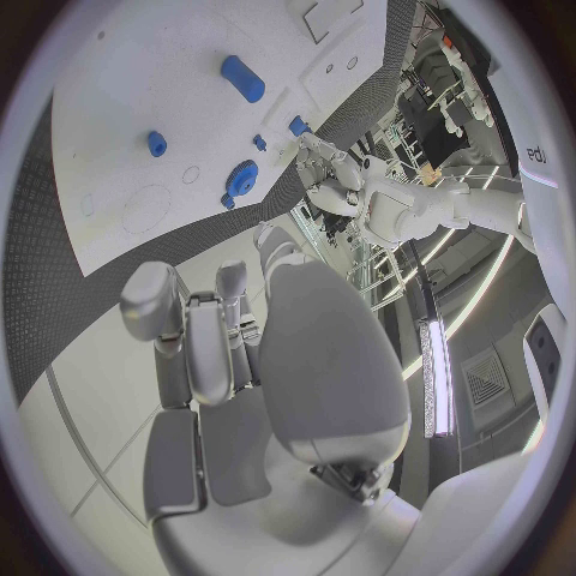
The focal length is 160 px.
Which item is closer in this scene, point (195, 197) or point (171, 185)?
point (171, 185)

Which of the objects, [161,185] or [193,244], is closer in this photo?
[161,185]

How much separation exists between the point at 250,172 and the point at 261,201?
0.185m

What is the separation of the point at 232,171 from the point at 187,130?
114 mm

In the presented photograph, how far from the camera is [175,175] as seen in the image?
0.147 meters

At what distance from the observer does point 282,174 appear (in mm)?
369

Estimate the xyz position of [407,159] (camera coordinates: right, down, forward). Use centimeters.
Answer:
(261.6, -216.1, 238.5)

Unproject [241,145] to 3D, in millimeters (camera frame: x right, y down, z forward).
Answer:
(-57, -157, 188)

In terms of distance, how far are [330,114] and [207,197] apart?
0.274 metres

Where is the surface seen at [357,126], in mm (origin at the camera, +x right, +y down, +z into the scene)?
(235, -408, 384)

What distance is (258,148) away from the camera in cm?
19.4

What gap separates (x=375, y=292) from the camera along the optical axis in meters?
3.065

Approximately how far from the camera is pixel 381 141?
1857 millimetres

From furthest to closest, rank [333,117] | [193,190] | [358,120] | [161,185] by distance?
[358,120]
[333,117]
[193,190]
[161,185]

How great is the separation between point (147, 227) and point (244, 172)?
158mm

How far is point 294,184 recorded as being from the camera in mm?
496

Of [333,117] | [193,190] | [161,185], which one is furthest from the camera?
[333,117]

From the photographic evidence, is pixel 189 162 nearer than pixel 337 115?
Yes

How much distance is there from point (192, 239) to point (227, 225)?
10.6cm

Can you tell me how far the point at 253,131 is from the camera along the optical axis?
0.584ft

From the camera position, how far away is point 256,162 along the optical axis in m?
0.248

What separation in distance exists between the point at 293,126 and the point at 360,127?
403 millimetres

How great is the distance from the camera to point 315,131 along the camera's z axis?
10.82 inches
